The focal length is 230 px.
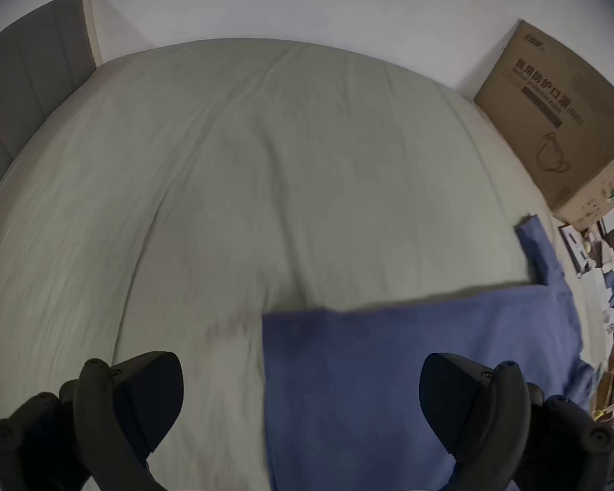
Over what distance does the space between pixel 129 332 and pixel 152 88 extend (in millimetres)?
440

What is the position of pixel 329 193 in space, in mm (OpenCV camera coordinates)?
(24, -56, 238)

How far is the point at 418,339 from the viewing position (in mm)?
180

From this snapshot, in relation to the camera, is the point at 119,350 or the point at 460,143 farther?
the point at 460,143

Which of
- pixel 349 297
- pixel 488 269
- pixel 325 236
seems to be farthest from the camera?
pixel 488 269

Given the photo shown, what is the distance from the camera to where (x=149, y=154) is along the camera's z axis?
22.5 cm

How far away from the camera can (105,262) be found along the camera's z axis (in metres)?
0.160

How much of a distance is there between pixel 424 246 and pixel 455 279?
0.172 feet

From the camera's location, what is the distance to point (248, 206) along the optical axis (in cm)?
21.3

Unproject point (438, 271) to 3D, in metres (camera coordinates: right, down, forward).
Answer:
(0.142, 0.028, 0.219)

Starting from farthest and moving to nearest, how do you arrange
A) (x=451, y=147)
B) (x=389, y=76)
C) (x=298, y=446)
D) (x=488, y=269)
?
(x=389, y=76) → (x=451, y=147) → (x=488, y=269) → (x=298, y=446)

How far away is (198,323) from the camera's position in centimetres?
15.8

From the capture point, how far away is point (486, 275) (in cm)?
23.2

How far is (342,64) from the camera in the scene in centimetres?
45.8

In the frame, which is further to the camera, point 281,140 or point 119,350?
point 281,140

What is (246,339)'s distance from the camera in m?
0.159

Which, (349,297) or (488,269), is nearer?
(349,297)

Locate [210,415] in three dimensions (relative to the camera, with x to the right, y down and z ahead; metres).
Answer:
(-0.071, 0.126, 0.127)

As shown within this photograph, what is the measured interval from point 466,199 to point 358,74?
0.396 meters

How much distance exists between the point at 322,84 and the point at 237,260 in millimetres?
383

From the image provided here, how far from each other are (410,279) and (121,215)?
0.303m

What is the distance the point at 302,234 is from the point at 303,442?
0.177 meters

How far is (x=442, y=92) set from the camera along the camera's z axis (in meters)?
0.564
